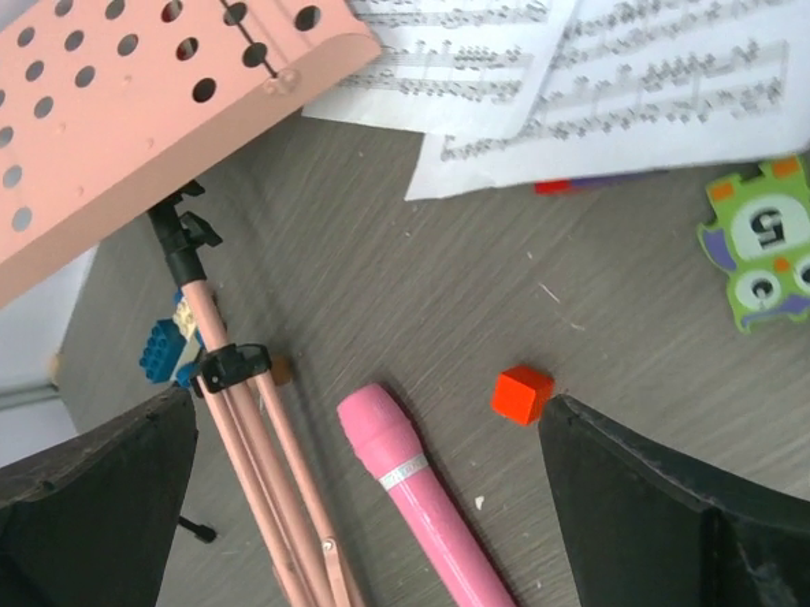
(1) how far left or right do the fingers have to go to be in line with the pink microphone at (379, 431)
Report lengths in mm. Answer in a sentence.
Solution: Taken left-right from the claw, the pink microphone at (379, 431) is located 4 millimeters right.
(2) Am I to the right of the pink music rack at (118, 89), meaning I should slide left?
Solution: yes
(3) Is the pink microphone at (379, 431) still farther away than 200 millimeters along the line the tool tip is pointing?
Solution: no
